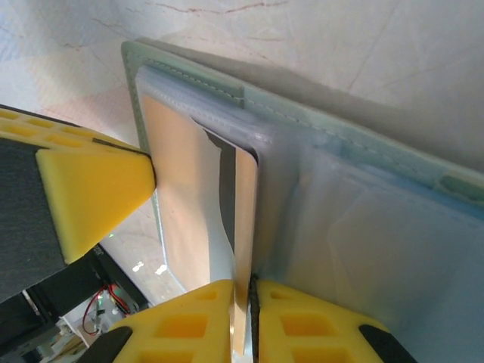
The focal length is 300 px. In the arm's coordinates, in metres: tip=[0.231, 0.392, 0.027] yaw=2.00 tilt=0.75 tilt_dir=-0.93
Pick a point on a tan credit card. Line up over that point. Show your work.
Tan credit card: pixel (245, 227)
Spot straight below the gripper: (243, 294)
Offset right in the image: about -0.001 m
Offset up in the image: about 0.026 m
Image right, in the arm's axes = (cos(yaw), sin(yaw)) = (cos(2.00), sin(2.00)) = (-0.416, 0.909)
Image up, in the arm's axes = (-sin(yaw), cos(yaw)) = (-0.909, -0.416)
Move = offset right * image right + offset up * image up = -0.001 * (-0.416, 0.909) + 0.026 * (-0.909, -0.416) = (-0.023, -0.012) m
Goal = tip + move = (0.231, 0.392) + (-0.023, -0.012) = (0.208, 0.380) m
Distance to move = sqrt((-0.023)^2 + (-0.012)^2) = 0.026 m
Lined up before the move (within 0.02 m)? 0.026 >= 0.02, so no
